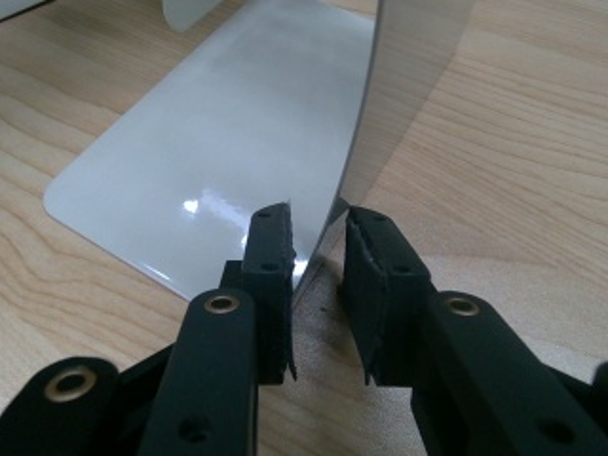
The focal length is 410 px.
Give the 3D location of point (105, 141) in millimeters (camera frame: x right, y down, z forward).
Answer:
(-67, -29, 135)

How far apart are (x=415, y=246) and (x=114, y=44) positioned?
13.9cm

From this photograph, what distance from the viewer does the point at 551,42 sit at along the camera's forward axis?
0.562 ft

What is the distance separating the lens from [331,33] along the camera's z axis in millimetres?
168

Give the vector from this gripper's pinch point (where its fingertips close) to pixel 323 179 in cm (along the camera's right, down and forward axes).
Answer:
(0.3, -2.2, 1.7)

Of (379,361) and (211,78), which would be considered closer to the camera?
(379,361)

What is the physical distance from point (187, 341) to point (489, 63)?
0.159 meters

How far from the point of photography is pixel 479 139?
5.60 inches

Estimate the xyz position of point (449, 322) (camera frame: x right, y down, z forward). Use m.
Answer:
(0.021, 0.014, 0.062)

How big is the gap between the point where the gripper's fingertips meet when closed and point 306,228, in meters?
0.010

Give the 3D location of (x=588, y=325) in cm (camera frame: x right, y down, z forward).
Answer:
(7.3, 2.5, 11.0)

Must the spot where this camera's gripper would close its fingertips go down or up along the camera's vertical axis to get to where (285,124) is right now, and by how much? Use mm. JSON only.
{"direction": "up", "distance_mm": 42}

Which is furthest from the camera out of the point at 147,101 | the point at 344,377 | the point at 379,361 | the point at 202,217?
the point at 147,101

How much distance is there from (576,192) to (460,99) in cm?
4.9

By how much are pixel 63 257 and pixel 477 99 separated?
147 mm

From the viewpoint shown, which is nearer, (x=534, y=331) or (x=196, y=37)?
(x=534, y=331)

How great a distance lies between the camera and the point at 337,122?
143 millimetres

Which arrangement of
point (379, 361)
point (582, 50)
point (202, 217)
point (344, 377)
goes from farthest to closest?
point (582, 50), point (202, 217), point (344, 377), point (379, 361)

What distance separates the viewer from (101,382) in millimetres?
54

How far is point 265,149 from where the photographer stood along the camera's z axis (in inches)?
5.33

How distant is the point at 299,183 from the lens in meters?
0.129

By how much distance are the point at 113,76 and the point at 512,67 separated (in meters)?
0.152

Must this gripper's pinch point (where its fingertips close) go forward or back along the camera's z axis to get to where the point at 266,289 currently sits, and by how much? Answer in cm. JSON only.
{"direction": "back", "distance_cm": 4.3}

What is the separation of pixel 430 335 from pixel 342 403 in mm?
43

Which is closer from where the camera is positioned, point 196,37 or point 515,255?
point 515,255

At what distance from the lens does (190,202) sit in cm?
12.4

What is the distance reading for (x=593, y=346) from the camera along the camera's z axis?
10.7 cm
